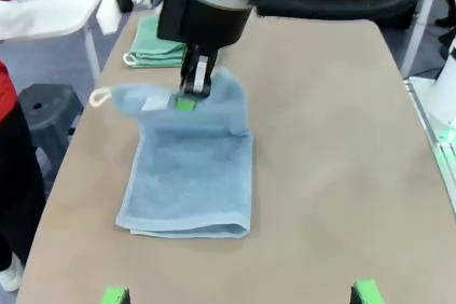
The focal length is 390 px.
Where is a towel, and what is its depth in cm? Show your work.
Position in the image: (190, 182)
Endpoints: (135, 156), (252, 153)
Apparent span = sqrt((252 - 135)^2 + (156 - 153)^2) = 117 px
True span ≈ 17.5 cm
Distance = focal length * true span / apparent span = 390 * 17.5 / 117 = 58.3 cm
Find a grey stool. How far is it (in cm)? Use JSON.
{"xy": [51, 107], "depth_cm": 132.8}
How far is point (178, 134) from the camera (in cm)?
58.7
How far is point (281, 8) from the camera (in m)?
0.323
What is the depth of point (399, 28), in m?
2.586
